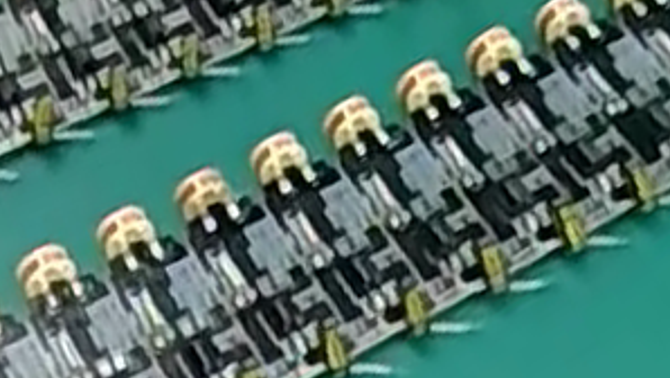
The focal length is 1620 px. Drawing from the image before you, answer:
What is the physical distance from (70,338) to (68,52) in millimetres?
67

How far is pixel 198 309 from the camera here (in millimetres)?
279

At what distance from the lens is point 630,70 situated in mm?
308

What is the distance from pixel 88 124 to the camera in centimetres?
30.8

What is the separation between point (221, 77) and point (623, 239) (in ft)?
0.271

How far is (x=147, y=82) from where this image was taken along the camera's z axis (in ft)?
1.028

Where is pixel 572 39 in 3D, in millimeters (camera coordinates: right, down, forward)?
(45, -29, 313)

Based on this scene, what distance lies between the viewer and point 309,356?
27.4 cm

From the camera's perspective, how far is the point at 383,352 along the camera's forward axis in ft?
0.906

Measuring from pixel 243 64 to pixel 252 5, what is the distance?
1.3 centimetres

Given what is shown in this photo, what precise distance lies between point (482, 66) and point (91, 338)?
0.297 ft

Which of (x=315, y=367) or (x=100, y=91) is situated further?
(x=100, y=91)

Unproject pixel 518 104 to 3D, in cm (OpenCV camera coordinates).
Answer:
(3.4, -1.6, 30.4)

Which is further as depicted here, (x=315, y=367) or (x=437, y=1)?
(x=437, y=1)

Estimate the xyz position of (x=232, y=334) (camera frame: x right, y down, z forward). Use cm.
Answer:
(-1.7, 2.5, 27.6)

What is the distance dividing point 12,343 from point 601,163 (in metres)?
0.110

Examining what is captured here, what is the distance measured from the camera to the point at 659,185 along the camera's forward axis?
0.966ft

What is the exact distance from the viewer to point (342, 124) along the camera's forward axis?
29.8 cm

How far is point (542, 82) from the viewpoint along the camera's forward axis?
306 mm
